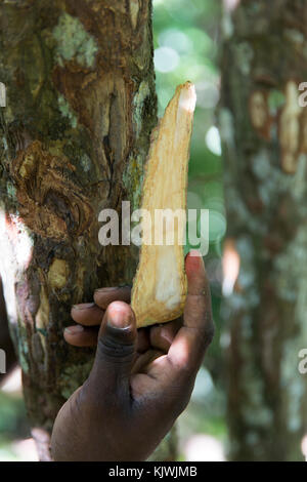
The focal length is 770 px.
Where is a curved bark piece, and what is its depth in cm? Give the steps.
Location: (165, 215)
Edge pixels: (155, 322), (179, 86)
Apparent span = sqrt((179 - 155)^2 + (322 - 86)^2) = 237 px
Actual span: about 14.2 cm
Depth = focal length * actual span / apparent span = 770 * 14.2 / 237 = 46.1 cm
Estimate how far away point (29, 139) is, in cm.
44.0
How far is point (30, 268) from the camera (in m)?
0.474
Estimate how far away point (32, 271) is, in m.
0.475
